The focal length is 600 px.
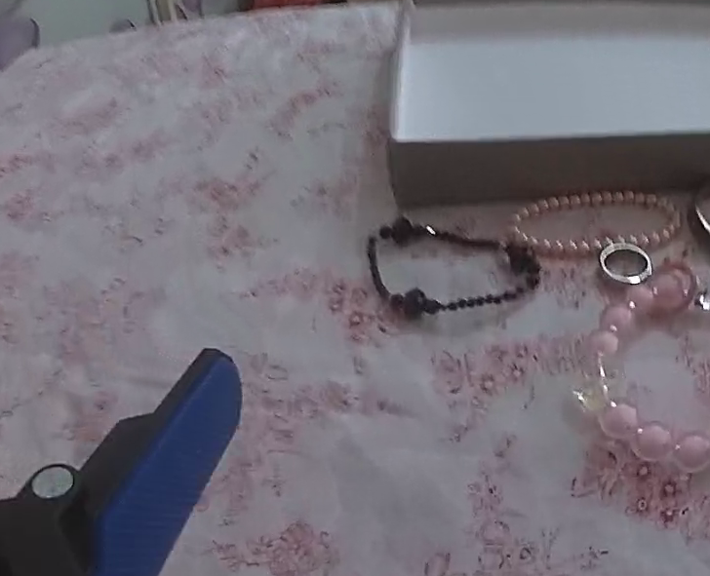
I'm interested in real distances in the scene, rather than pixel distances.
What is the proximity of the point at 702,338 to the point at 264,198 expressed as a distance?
207 millimetres

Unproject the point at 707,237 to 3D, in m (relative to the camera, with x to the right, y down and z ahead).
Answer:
(0.150, -0.018, 0.225)

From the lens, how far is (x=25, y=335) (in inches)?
9.70

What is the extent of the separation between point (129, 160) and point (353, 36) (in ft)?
0.64

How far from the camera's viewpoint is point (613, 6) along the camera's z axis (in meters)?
0.37

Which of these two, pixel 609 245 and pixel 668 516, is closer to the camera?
pixel 668 516

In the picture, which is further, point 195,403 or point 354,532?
point 354,532

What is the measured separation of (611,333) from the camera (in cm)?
19.4

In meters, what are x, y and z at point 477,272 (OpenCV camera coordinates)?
(0.049, -0.006, 0.237)

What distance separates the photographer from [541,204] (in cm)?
25.4

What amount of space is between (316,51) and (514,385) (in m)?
0.30

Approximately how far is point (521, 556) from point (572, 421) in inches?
1.97

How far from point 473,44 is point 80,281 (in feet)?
0.96

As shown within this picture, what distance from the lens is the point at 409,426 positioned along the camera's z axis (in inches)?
7.60

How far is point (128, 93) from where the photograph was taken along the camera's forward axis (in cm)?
40.7

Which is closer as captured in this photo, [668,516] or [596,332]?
[668,516]

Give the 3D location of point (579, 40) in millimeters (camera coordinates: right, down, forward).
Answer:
(152, -170, 366)

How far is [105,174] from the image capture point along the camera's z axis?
33.0 centimetres

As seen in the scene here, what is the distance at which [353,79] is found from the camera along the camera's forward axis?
36.9 cm

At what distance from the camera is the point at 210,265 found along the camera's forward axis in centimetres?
26.3

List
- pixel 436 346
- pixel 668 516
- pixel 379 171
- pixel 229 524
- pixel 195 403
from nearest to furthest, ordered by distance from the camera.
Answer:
pixel 195 403 → pixel 668 516 → pixel 229 524 → pixel 436 346 → pixel 379 171

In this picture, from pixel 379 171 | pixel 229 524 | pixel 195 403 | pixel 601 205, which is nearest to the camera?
pixel 195 403

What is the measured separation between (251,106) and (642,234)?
245mm
